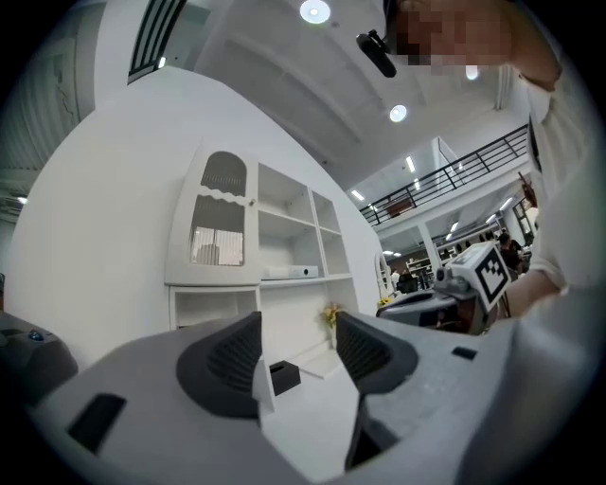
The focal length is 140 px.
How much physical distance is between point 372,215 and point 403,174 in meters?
2.500

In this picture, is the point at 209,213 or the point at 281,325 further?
the point at 281,325

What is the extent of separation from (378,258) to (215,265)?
2.264 m

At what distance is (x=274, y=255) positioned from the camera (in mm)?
860

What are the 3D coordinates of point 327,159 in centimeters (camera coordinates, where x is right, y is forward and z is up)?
(93.0, 504.5, 325.1)

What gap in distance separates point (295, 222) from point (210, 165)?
481mm

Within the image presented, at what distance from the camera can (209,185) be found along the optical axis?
0.457 metres

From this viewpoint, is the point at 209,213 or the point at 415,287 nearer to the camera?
the point at 209,213

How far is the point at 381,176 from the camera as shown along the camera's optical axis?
5.079 m

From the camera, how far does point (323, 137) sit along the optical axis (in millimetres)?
4213

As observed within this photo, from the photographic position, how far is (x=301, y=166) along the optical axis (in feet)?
5.054

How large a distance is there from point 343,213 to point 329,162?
4357 millimetres

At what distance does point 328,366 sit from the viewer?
62.8 centimetres

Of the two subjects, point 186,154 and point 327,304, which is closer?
point 186,154

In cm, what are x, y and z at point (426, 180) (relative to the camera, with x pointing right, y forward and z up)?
(407.9, 363.0, 207.9)

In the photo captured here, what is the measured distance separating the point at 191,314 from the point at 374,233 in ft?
9.609

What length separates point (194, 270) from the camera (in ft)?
1.137

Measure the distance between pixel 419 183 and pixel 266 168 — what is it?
527.8cm

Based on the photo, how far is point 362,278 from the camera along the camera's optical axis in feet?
5.176

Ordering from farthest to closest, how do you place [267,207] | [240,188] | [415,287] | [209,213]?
[415,287], [267,207], [240,188], [209,213]

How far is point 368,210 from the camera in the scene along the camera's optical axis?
497.1 cm

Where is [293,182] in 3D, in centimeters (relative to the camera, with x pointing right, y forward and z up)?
(-6.6, 88.5, 39.6)

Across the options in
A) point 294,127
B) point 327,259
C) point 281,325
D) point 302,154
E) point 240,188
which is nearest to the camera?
point 240,188
